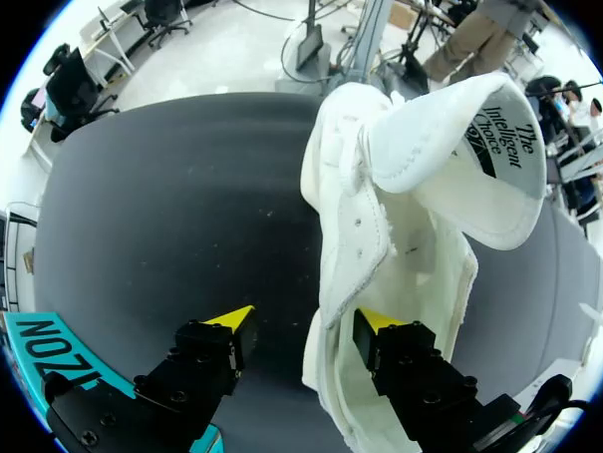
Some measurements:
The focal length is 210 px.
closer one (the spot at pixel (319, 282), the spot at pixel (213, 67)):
the spot at pixel (319, 282)
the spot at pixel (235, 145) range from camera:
20.1 cm
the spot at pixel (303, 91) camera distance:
78.9 cm
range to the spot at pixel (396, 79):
78.6 cm
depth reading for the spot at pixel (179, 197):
18.9 cm
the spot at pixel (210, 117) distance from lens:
21.1 cm
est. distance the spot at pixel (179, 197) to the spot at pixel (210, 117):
10.3 cm
